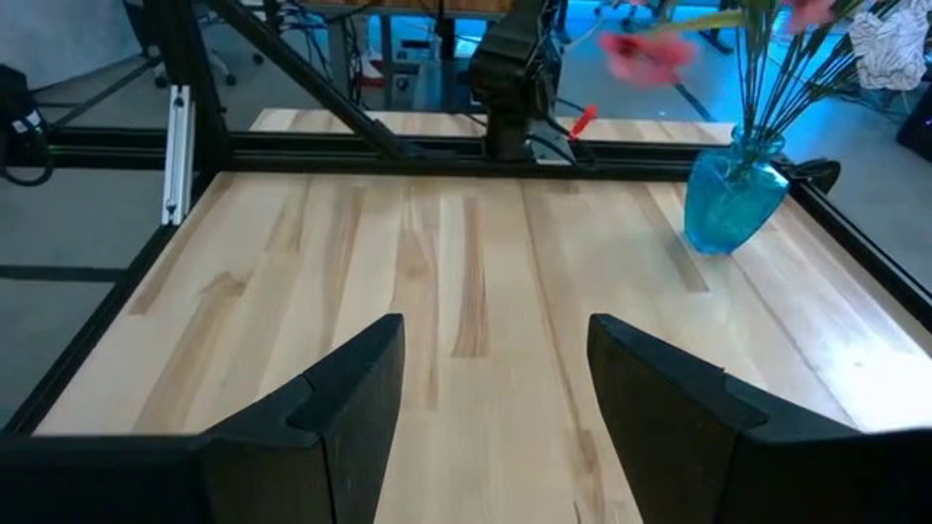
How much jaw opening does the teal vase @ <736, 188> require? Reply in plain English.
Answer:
About 9 centimeters across.
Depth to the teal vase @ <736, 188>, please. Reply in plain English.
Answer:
Roughly 45 centimeters.
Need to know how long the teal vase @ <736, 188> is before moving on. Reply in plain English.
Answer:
I make the teal vase @ <736, 188> about 12 centimeters.
